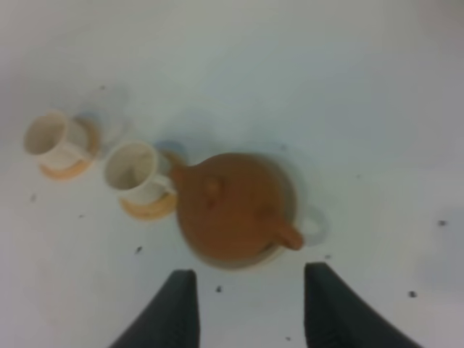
<question>In the direction the gripper is pointing, how far off is the brown teapot in centimetres?</question>
<answer>Around 19.6 cm.</answer>
<question>Would lining up on the handle at (160, 179) mean heading right? Reply YES or NO.</question>
<answer>NO.</answer>
<question>Approach-axis distance from fingertips to the handle at (160, 179), please. Measure in centimetres.</question>
<answer>Around 26.2 cm.</answer>
